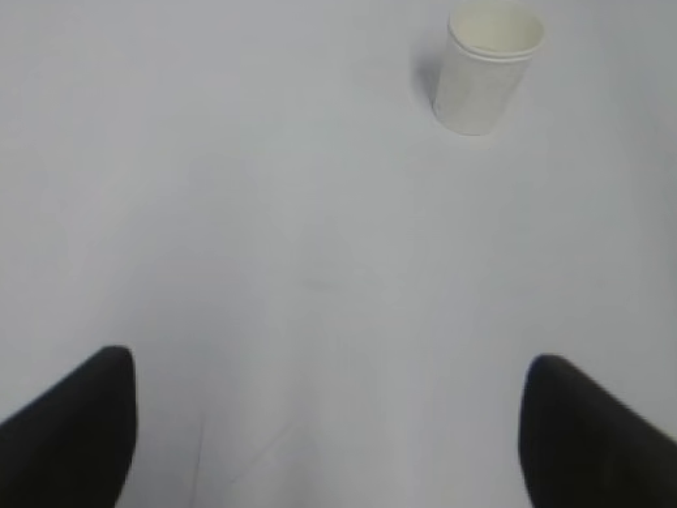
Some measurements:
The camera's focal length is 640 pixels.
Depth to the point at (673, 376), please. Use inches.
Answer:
about 15.4 inches
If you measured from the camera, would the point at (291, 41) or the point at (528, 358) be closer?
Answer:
the point at (528, 358)
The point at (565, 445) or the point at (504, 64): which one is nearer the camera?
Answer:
the point at (565, 445)
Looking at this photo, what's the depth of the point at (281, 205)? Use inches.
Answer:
about 17.2 inches
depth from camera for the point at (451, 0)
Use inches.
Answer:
about 23.8 inches
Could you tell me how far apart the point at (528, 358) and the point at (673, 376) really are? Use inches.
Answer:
about 3.3 inches
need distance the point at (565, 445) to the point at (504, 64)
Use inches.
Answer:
about 14.7 inches
